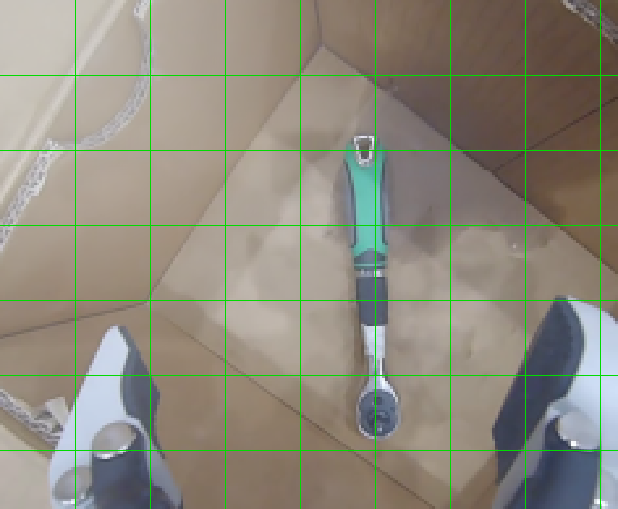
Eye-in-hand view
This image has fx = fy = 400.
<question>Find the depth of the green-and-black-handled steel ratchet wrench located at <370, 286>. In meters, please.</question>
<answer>0.267</answer>
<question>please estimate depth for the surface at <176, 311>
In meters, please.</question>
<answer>0.301</answer>
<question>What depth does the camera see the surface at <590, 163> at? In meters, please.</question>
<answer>0.179</answer>
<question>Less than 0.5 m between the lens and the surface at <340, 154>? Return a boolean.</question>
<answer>true</answer>
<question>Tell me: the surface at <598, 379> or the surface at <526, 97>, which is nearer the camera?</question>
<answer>surface at <598, 379></answer>
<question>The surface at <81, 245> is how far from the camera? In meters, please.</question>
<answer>0.196</answer>
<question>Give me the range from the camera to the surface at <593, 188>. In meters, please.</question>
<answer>0.193</answer>
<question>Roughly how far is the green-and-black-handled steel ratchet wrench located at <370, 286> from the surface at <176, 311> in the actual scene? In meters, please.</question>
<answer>0.141</answer>
